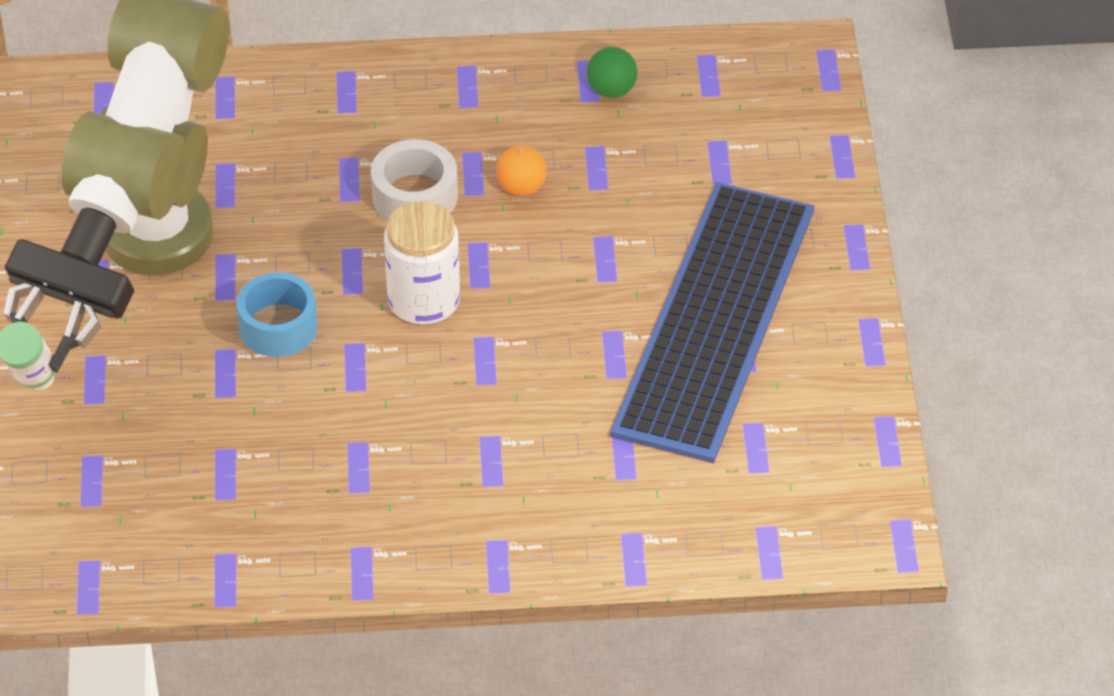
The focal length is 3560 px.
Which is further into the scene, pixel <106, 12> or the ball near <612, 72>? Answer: pixel <106, 12>
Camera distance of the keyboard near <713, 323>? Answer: Roughly 14.3 feet.
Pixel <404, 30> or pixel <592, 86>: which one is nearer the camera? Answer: Pixel <592, 86> is closer.
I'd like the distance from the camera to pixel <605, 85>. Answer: About 15.0 feet.
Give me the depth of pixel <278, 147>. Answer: Maybe 15.0 feet.
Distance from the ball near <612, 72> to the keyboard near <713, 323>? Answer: Around 1.4 feet.
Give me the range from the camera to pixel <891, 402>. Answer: Its depth is about 14.1 feet.
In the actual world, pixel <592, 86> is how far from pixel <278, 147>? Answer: roughly 1.4 feet
